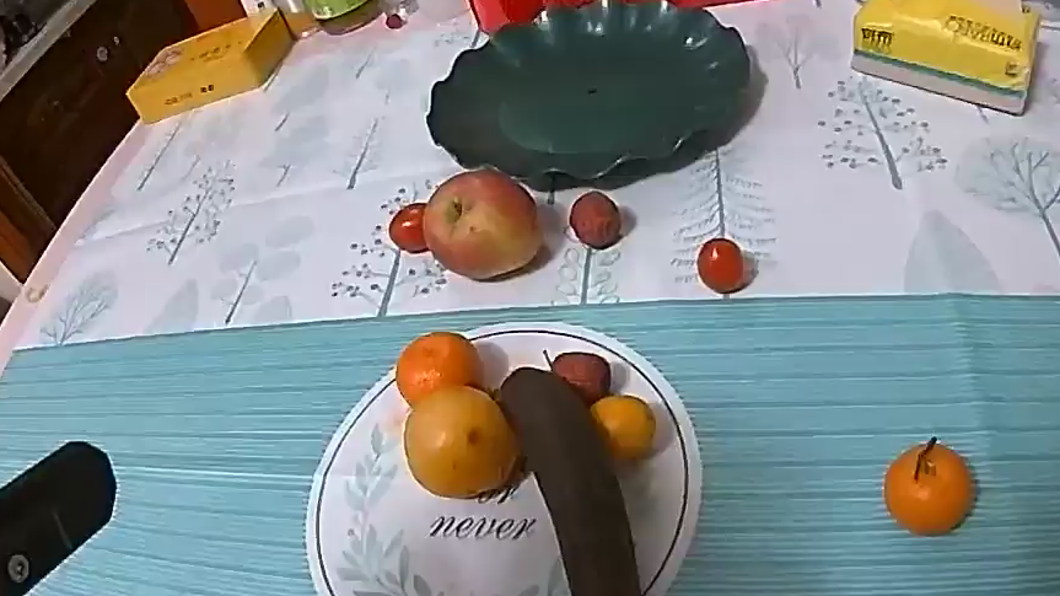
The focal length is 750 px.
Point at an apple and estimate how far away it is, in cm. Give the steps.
Location: (483, 223)
Edge pixels: (425, 244), (538, 207)
Apparent size = sqrt((538 - 425)^2 + (244 - 207)^2) = 119 px
Physical size: about 7.0 cm
Distance = focal length * physical size / apparent size = 750 * 7.0 / 119 = 44.1 cm
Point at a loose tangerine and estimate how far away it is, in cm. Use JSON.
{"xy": [929, 487], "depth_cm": 29.2}
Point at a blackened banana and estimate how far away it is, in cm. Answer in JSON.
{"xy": [579, 509], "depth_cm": 31.1}
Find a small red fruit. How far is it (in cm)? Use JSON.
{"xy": [581, 374], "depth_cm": 37.0}
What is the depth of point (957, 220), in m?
0.411
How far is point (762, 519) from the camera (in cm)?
33.5
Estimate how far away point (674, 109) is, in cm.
50.8
